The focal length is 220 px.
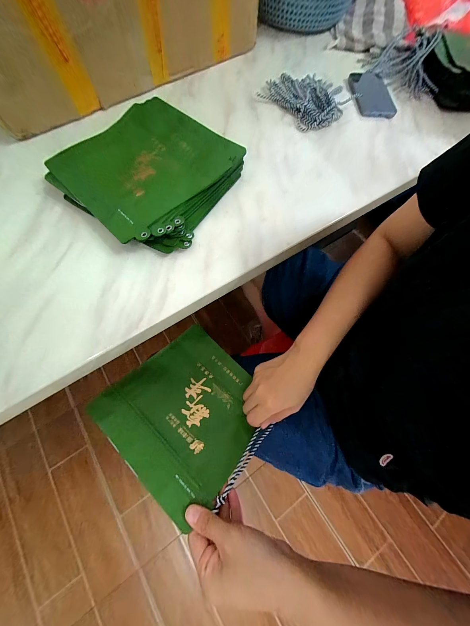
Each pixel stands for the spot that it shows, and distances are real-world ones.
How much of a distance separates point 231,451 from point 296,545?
74.2 centimetres

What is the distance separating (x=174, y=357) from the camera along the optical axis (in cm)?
36.3

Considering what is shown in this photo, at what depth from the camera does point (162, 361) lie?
1.158 feet

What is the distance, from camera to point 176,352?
367 millimetres

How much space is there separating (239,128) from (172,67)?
1.781ft

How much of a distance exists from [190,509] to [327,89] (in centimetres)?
77.0

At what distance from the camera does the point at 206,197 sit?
32.8 cm

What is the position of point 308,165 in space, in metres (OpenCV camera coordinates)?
(0.132, -0.264, 0.398)

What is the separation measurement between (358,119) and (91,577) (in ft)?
4.725

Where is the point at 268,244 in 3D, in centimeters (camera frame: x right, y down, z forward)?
(4.9, -10.1, 32.8)

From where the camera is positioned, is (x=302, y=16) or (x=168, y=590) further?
(x=168, y=590)

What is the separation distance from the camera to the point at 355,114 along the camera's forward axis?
469 millimetres

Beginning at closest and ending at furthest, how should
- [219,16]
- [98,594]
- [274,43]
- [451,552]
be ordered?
[219,16] → [274,43] → [98,594] → [451,552]

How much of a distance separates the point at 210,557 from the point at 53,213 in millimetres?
472

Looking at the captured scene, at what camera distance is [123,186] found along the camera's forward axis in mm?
313

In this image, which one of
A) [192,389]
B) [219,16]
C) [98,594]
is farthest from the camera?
[98,594]

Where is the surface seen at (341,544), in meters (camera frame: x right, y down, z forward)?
(0.365, 0.794, 0.762)

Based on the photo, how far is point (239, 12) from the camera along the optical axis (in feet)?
1.609

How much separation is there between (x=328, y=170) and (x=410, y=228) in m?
0.200

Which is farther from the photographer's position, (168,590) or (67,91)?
(168,590)

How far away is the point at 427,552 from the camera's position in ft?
2.523

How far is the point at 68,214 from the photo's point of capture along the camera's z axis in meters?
0.322

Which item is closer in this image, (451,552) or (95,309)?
(95,309)
